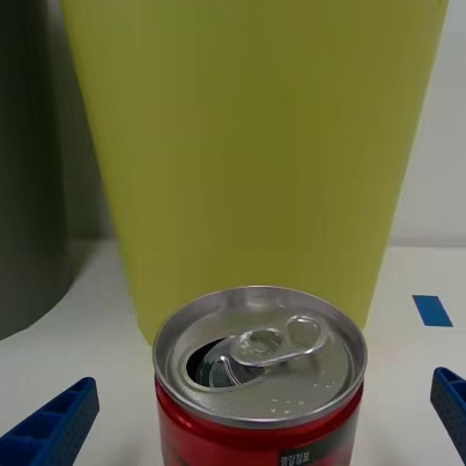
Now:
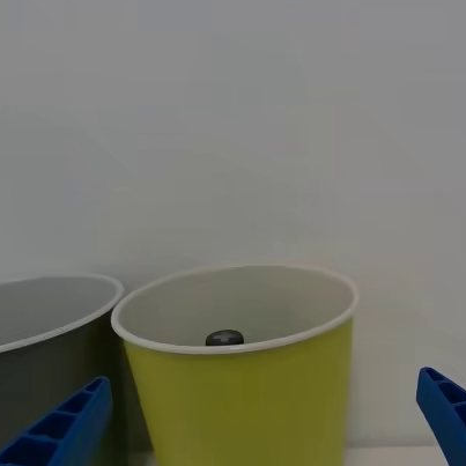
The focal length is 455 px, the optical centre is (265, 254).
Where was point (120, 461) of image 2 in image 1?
[52, 219]
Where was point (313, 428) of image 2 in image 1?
[379, 120]
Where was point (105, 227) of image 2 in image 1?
out of view
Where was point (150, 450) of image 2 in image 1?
[100, 238]
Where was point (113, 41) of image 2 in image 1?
out of view
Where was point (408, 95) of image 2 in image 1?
out of view
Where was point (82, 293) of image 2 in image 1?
out of view
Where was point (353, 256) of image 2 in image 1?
out of view
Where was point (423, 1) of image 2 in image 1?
out of view
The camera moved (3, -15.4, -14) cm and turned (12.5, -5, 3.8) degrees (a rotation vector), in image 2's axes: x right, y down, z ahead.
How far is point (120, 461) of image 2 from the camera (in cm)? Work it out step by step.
Same point in image 1: (52, 219)
Lens distortion: small
Without the rotation = (52, 219) rotated by (-12.5, 5, -3.8) degrees = (98, 331)
Disparity in y = 331 - 461 = -130 px
Pixels from centre = 331 - 254 = 77 px
Depth = (focal length × move down - pixels from centre × move ahead) / disparity = (455 × (-15.4) - 77 × (-14)) / (-130) = (-7007 - (-1078)) / (-130) = -5929 / (-130) = 45.6 cm
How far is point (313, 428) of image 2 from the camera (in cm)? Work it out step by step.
Same point in image 1: (379, 120)
Lens distortion: small
Without the rotation = (379, 120) rotated by (-12.5, 5, -3.8) degrees = (411, 213)
Disparity in y = 213 - 428 = -215 px
Pixels from centre = 213 - 254 = -41 px
Depth = (focal length × move down - pixels from centre × move ahead) / disparity = (455 × (-15.4) - (-41) × (-14)) / (-215) = (-7007 - 574) / (-215) = -7581 / (-215) = 35.3 cm
